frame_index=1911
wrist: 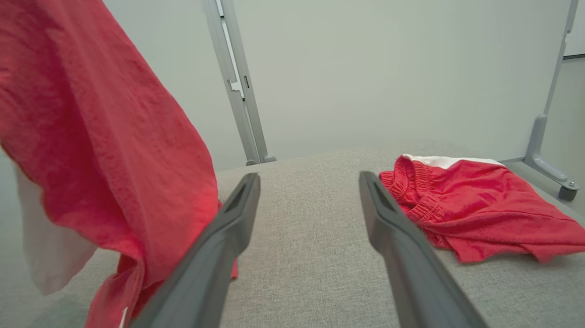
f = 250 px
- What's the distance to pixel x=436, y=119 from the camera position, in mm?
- Pixel x=436, y=119 sits about 793 millimetres away.
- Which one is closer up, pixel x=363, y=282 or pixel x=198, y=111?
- Pixel x=363, y=282, by the look of it.
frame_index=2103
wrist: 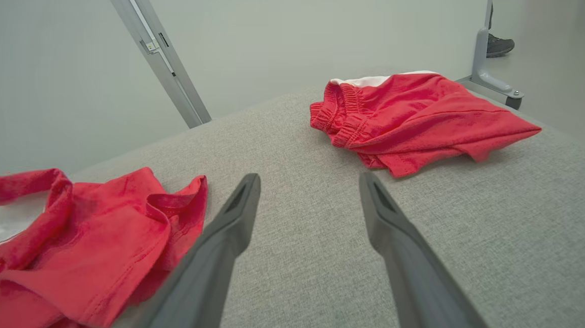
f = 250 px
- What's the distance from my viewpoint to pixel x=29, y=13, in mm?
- Its depth is about 525 millimetres.
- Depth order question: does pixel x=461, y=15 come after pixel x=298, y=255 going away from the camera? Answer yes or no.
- Yes.
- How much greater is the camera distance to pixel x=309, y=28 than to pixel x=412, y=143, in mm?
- Estimated 474 millimetres.
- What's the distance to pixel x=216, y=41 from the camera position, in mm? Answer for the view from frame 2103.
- That's 656 millimetres.
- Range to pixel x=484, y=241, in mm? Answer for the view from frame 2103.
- Close to 160 millimetres.
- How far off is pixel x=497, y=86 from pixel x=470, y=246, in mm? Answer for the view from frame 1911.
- Best guess: 781 millimetres.
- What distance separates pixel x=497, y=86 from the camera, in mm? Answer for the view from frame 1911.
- Somewhere near 748 millimetres.
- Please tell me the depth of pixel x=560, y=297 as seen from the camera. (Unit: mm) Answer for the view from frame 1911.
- I'd estimate 188 millimetres.
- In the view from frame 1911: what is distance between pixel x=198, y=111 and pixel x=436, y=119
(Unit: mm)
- Around 756 millimetres.
